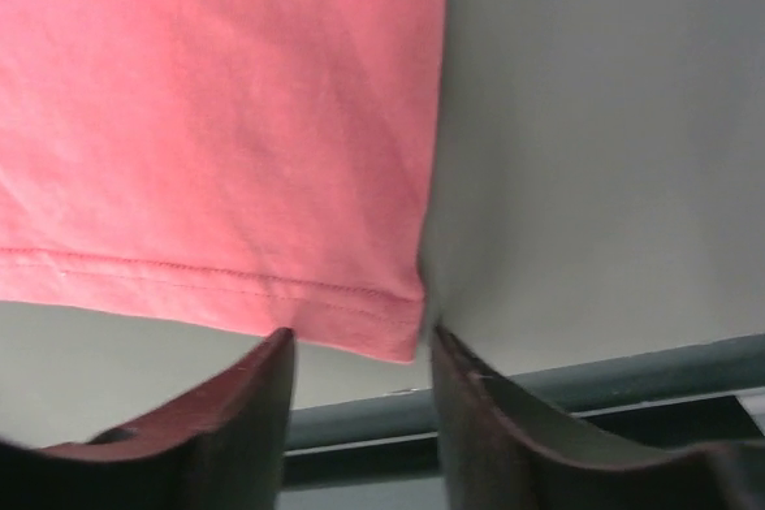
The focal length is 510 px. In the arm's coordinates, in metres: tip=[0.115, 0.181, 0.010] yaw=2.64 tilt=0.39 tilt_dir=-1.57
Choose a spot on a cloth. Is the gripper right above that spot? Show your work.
Cloth: at (197, 130)
Where the gripper would land: (362, 335)
Error right in the image ≈ -0.040 m
Error up in the image ≈ 0.059 m
Image right, in the arm's axes = (cos(yaw), sin(yaw)) = (cos(2.64), sin(2.64)) = (-0.877, 0.481)
Image up, in the arm's axes = (-sin(yaw), cos(yaw)) = (-0.481, -0.877)
Move = error right × image right + error up × image up = -0.040 × (-0.877, 0.481) + 0.059 × (-0.481, -0.877) = (0.007, -0.071) m
Target = tip + move = (0.115, 0.181) + (0.007, -0.071) = (0.122, 0.110) m
Length of the move = √(0.007² + (-0.071)²) = 0.071 m
Lined up (within 0.02 m)? 0.071 ≥ 0.02, so no
